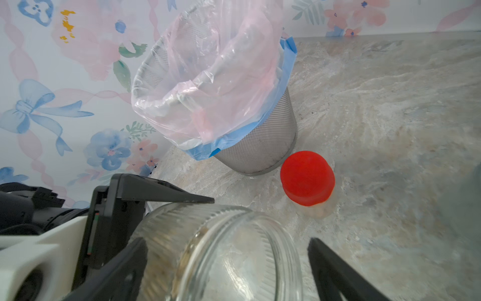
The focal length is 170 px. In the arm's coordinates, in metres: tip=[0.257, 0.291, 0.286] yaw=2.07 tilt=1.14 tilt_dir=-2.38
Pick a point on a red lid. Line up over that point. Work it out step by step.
Red lid: at (308, 179)
Spot straight below the gripper: (308, 268)
Gap right in the image ≈ 0.042 m
Gap up in the image ≈ 0.091 m
Image right, in the arm's axes = (cos(yaw), sin(yaw)) = (cos(2.07), sin(2.07)) = (-0.479, 0.878)
Image up, in the arm's axes = (-sin(yaw), cos(yaw)) = (-0.878, -0.479)
Move = gap right × image right + gap up × image up = 0.042 × (-0.479, 0.878) + 0.091 × (-0.878, -0.479) = (-0.100, -0.007) m
Target = tip + move = (0.257, 0.291) + (-0.100, -0.007) = (0.157, 0.284) m
Distance to move = √((-0.100)² + (-0.007)²) = 0.100 m
Lined up already (within 0.02 m)? 0.100 ≥ 0.02, so no
